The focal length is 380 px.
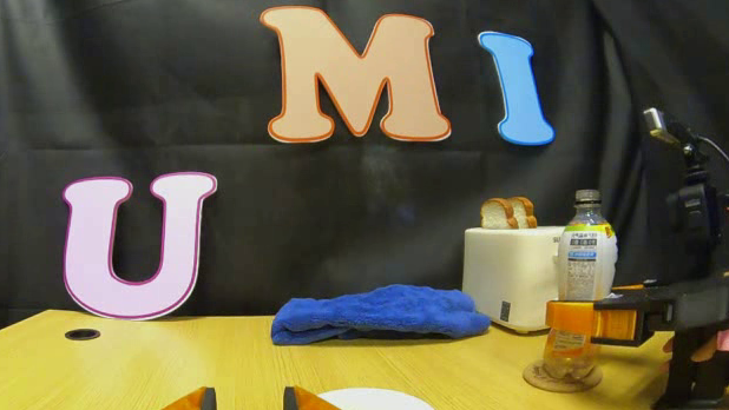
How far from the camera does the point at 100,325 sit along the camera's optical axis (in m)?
0.452

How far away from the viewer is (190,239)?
0.589 m

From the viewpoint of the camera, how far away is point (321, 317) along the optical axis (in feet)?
1.541

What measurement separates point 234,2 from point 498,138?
0.631 m

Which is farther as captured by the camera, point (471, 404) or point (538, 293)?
point (538, 293)

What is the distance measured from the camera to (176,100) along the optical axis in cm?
59.9

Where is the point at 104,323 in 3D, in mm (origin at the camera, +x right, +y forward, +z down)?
(-403, 467, 218)

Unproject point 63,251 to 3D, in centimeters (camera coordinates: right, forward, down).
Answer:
(-52.4, 50.5, 9.1)

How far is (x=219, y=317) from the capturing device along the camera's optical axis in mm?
588

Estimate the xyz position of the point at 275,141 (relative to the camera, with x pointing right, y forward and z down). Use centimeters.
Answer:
(-15.5, 65.2, -12.9)

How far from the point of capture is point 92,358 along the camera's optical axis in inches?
12.59

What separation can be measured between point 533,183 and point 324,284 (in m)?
0.519

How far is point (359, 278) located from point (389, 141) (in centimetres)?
29.5

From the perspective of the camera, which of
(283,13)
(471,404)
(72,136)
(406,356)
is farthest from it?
(283,13)

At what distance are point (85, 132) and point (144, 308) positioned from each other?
0.385 metres

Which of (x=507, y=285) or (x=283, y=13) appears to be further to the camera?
(x=283, y=13)

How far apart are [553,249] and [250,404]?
451 millimetres

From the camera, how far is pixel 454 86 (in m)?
0.754

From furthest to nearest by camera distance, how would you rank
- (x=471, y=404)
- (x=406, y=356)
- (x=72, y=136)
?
(x=72, y=136) > (x=406, y=356) > (x=471, y=404)

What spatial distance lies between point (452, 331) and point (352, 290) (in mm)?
247

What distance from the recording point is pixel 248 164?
636mm

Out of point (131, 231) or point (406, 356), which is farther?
point (131, 231)

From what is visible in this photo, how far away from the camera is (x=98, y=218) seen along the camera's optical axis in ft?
1.745
